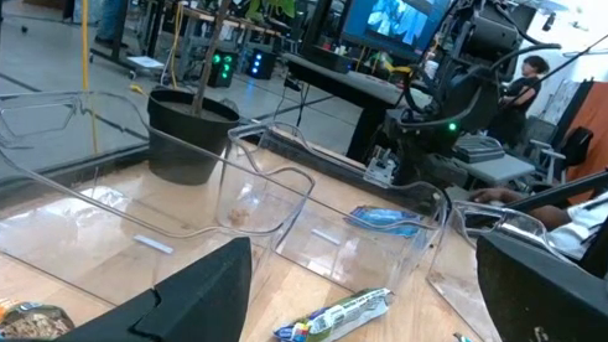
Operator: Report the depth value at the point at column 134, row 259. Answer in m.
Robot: 0.311 m
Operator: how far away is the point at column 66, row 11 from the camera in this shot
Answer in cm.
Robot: 514.9 cm
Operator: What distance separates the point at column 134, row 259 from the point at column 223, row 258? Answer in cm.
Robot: 25.1 cm
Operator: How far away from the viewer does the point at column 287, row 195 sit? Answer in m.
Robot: 0.460 m
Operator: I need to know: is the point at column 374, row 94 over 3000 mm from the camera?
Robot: nope
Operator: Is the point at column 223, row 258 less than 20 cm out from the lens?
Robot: yep
